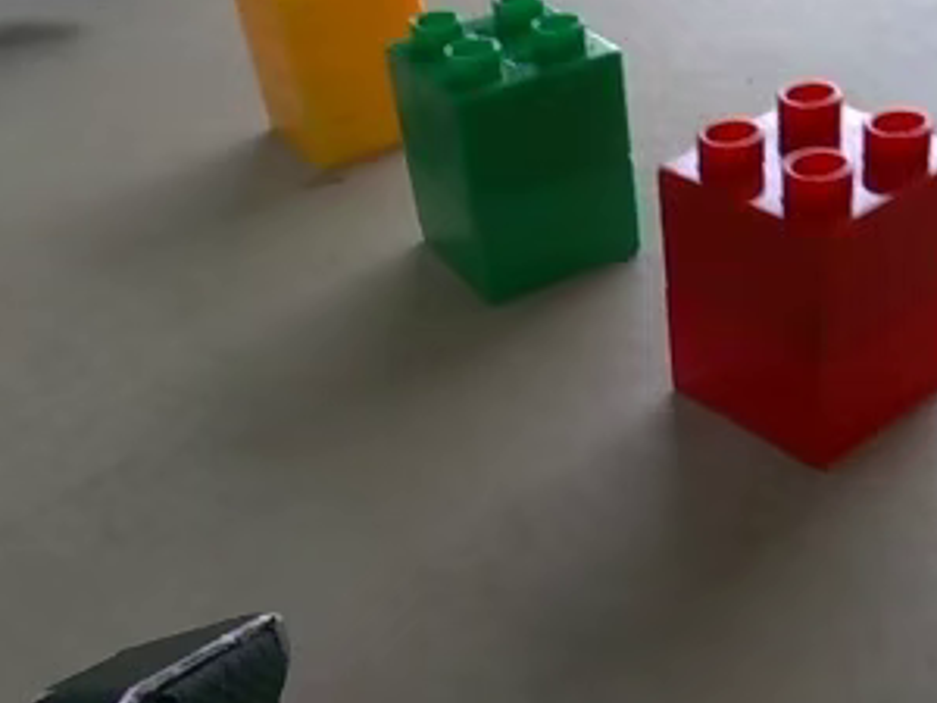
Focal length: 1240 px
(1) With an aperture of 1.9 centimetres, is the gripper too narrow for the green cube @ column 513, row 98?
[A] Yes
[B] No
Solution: A
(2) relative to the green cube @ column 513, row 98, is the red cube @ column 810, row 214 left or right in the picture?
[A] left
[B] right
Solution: B
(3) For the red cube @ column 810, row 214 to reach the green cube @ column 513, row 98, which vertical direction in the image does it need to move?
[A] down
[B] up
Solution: B
